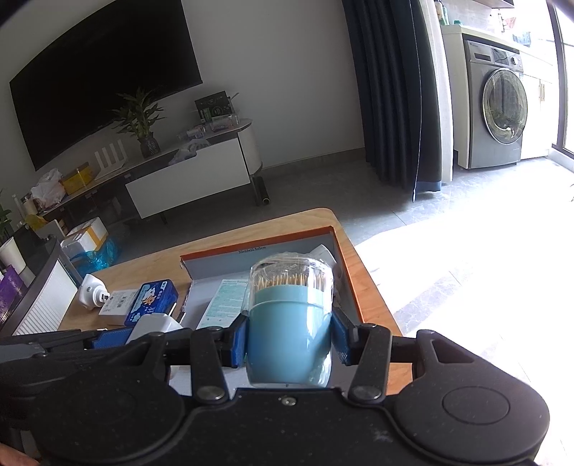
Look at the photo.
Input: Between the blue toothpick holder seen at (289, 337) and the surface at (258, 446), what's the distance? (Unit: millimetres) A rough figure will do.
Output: About 69 millimeters.
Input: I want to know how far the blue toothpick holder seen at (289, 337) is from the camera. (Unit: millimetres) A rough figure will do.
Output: About 110 millimeters.
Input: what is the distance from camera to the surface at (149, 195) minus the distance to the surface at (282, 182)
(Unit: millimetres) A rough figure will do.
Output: About -454 millimeters.
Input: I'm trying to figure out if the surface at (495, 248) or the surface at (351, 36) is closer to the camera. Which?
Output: The surface at (495, 248).
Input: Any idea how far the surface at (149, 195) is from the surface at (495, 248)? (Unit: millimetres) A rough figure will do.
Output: About 1547 millimeters.
